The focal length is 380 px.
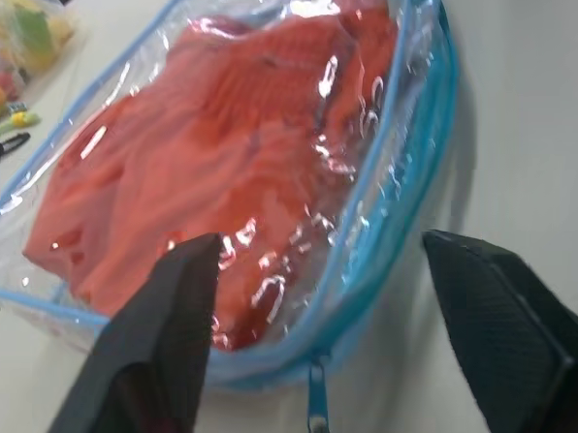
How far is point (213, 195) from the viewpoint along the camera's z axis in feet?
0.482

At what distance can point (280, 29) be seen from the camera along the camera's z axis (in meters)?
0.191

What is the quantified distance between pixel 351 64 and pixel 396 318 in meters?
0.109

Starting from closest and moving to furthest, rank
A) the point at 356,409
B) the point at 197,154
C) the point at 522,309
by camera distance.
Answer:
the point at 522,309
the point at 356,409
the point at 197,154

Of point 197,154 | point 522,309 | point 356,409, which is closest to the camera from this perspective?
point 522,309

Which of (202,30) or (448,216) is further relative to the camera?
(202,30)

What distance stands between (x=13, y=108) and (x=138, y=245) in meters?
0.448

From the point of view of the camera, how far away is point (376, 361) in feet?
0.414

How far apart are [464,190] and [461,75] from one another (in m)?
0.071

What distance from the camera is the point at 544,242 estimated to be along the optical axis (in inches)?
5.07

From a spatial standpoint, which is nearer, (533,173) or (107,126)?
(533,173)

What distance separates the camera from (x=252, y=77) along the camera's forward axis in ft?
0.596

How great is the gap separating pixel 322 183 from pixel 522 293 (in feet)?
0.271

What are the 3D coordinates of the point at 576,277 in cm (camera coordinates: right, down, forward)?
(8.9, 1.9, 11.8)

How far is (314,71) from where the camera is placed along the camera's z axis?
173 mm

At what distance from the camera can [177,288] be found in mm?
70

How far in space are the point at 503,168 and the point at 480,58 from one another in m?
0.072

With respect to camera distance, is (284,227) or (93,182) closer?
(284,227)

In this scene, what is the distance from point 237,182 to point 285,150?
0.074 ft

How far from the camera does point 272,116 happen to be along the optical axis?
16.6 cm

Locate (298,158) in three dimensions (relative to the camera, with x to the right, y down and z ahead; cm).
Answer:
(0.3, -2.2, 14.6)

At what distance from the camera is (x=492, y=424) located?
2.91 inches

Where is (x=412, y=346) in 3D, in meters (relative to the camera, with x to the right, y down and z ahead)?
(0.040, 0.043, 0.125)
